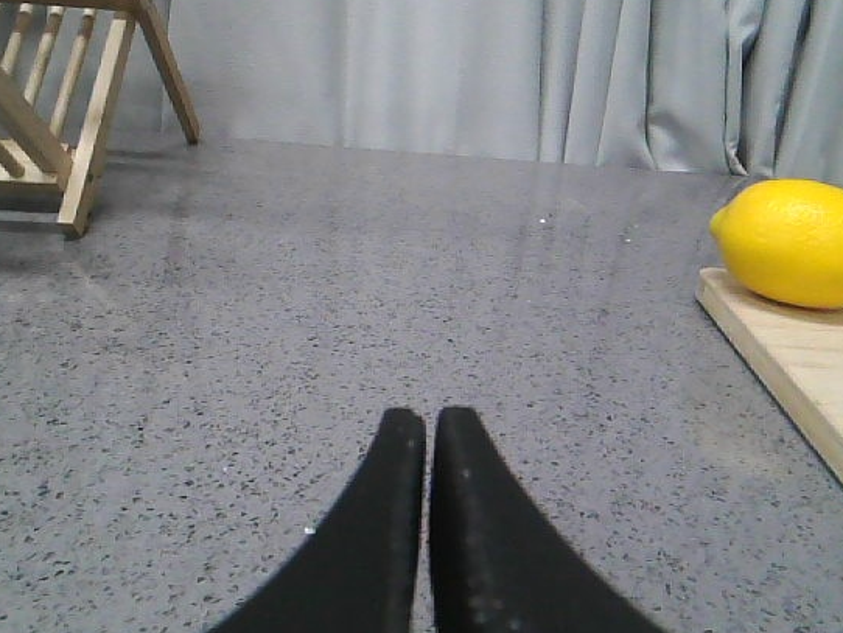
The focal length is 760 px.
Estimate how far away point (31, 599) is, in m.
0.21
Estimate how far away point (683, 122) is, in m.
0.75
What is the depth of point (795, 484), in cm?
28.5
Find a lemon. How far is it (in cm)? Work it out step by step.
Pixel: (801, 243)
Edge pixels: (799, 305), (820, 183)
Size in the image = sqrt((820 - 799)**2 + (305 - 183)**2) = 124 px
Real size ~ 6.2 cm
Distance from the camera = focal length * real size / size in the image = 760 * 6.2 / 124 = 38.0 cm
